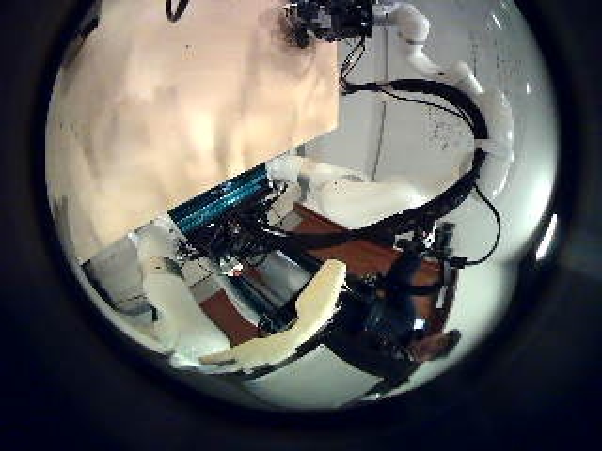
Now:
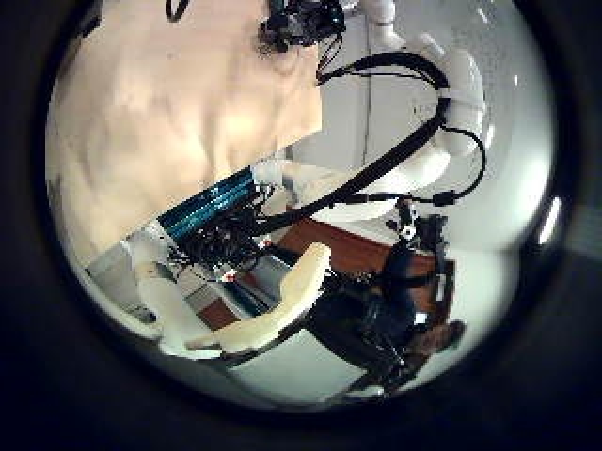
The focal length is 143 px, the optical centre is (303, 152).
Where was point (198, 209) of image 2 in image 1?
[209, 204]
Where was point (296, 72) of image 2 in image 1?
[314, 68]
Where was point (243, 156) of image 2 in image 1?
[257, 153]
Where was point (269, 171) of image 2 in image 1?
[284, 169]
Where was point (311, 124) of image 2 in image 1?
[327, 124]
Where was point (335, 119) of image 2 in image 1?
[351, 117]
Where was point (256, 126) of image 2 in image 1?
[272, 123]
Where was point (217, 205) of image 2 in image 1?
[228, 201]
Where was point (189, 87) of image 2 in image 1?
[203, 80]
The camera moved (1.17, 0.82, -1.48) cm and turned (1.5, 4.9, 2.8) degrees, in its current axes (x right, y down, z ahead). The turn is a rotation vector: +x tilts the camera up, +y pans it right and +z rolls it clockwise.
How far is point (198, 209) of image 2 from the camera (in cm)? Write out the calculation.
Same point in image 1: (209, 204)
Lens distortion: too large to triangulate
Depth by eye ~ 32.9 cm
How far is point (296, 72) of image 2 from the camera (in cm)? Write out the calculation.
Same point in image 1: (314, 68)
Lens distortion: too large to triangulate
Depth by eye ~ 50.1 cm
